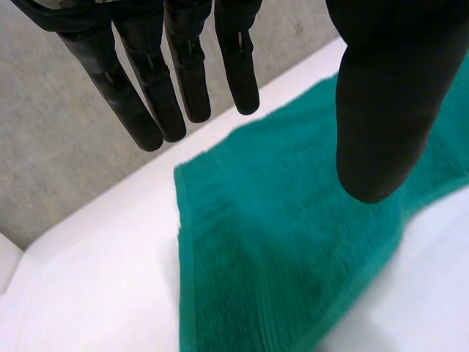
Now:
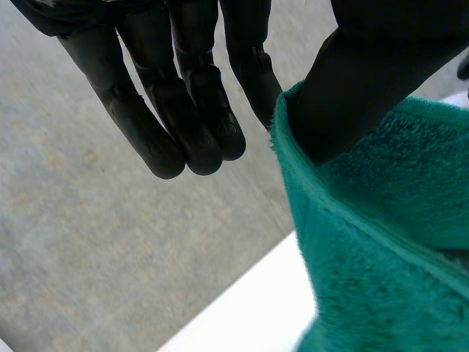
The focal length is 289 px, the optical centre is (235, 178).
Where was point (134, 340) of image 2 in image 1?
[74, 183]
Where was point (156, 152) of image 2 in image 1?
moved
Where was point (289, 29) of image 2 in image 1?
out of view
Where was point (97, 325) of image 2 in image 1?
[31, 162]
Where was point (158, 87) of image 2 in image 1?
moved
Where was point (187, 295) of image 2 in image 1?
[132, 146]
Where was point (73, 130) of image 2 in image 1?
out of view
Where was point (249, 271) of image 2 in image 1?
[199, 130]
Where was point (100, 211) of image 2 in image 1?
[26, 30]
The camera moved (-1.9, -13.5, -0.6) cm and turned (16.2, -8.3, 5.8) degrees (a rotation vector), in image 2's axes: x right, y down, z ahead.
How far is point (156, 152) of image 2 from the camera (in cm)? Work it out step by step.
Same point in image 1: it moved, so can't triangulate
Depth by eye ≈ 11.8 cm
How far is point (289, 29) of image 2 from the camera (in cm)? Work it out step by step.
Same point in image 1: out of view, so can't triangulate
Depth by eye ≈ 72.1 cm
